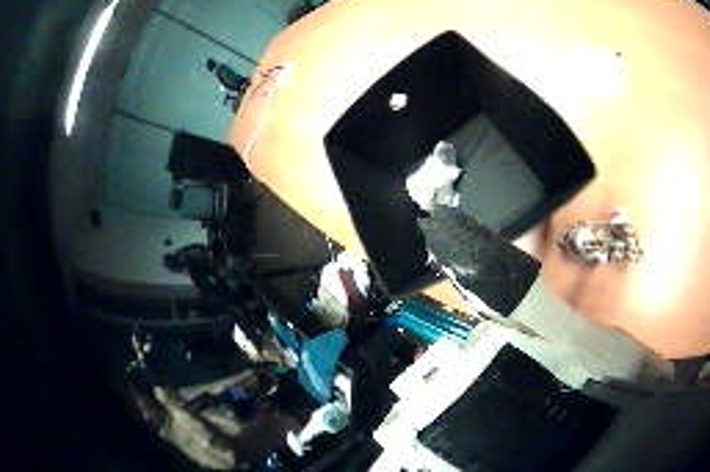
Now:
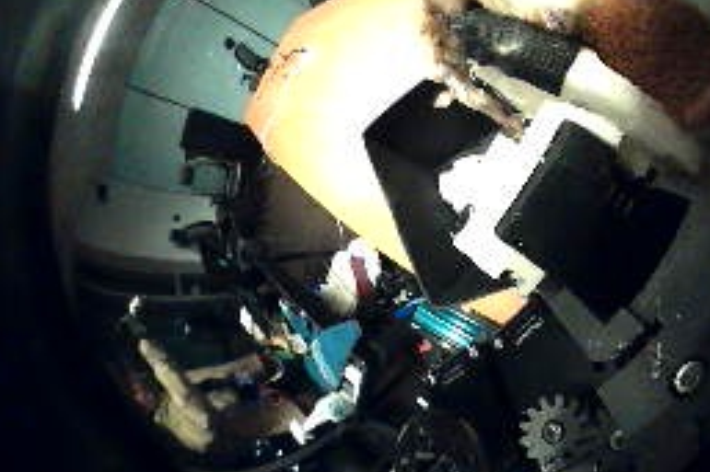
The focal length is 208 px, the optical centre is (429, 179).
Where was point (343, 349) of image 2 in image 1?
[331, 356]
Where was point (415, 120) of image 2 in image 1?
[373, 119]
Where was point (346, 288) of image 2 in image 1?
[337, 302]
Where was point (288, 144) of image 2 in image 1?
[270, 161]
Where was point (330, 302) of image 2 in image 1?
[321, 315]
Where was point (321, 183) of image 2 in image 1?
[302, 196]
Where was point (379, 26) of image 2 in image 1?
[351, 40]
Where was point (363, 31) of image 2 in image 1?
[336, 46]
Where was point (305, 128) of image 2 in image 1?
[284, 143]
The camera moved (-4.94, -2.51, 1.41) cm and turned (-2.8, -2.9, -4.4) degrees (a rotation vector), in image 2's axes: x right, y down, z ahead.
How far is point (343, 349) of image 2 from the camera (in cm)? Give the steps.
Same point in image 1: (331, 356)
Lens distortion: too large to triangulate
Depth by eye ≈ 47.0 cm
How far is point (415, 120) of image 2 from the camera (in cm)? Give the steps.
Same point in image 1: (373, 119)
Lens distortion: small
Corrected for the turn = (373, 119) rotated by (2.8, 2.9, 4.4) degrees = (388, 105)
Disparity in x = 388 − 415 = -27 px
Pixels from centre = 388 − 429 = -41 px
Depth = (focal length × move right − pixels from centre × move ahead) ÷ disparity = (208 × (-4.94) − (-41) × 1.41) ÷ (-27) = (-1027.52 − (-57.81)) ÷ (-27) = -969.71 ÷ (-27) = 35.9 cm
